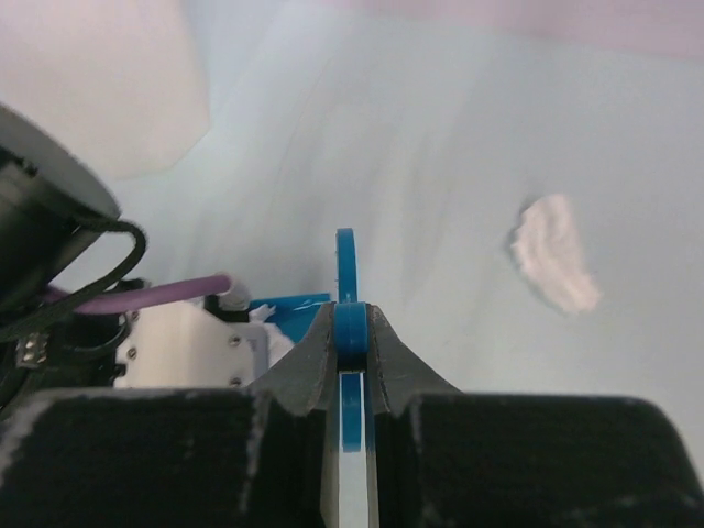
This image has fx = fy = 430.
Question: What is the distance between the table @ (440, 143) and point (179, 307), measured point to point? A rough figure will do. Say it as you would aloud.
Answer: three hundred twenty-seven millimetres

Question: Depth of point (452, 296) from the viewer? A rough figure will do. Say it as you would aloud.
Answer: three hundred seventy-one millimetres

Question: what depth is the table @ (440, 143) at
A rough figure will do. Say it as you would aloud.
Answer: four hundred forty-four millimetres

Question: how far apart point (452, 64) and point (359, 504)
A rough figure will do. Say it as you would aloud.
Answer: four hundred fifty-seven millimetres

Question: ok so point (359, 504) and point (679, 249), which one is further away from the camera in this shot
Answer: point (679, 249)

